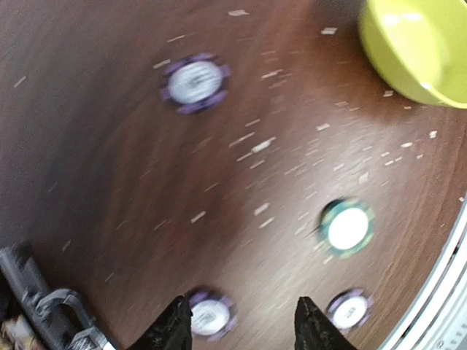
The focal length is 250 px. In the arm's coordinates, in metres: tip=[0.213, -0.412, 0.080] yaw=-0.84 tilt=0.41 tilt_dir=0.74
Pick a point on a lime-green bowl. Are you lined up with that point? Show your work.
Lime-green bowl: pixel (414, 39)
Spot straight below the gripper: (242, 259)
Offset right in the image ≈ 0.139 m
Offset up in the image ≈ 0.168 m
Image right, in the arm's axes = (cos(yaw), sin(yaw)) = (cos(-0.84), sin(-0.84)) = (0.667, -0.745)
Image up, in the arm's axes = (-sin(yaw), cos(yaw)) = (0.745, 0.667)
Move = offset right · image right + offset up · image up = 0.139 · (0.667, -0.745) + 0.168 · (0.745, 0.667) = (0.218, 0.009) m
Target = tip + move = (0.213, -0.412) + (0.218, 0.009) = (0.431, -0.403) m
Distance to move = √(0.218² + 0.009²) = 0.218 m
Lined up (within 0.02 m)? 0.218 ≥ 0.02, so no
